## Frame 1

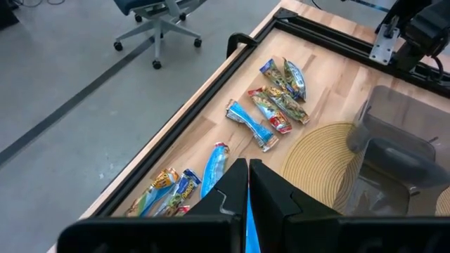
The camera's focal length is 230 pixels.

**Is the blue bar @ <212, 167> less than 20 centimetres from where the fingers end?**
no

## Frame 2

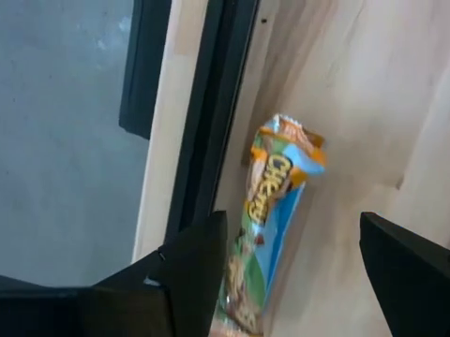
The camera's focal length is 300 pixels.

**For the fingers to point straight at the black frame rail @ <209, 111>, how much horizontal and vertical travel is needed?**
left 3.7 centimetres; up 3.3 centimetres

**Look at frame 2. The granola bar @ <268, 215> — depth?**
14.6 centimetres

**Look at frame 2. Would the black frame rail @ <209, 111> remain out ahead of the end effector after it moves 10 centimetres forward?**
no

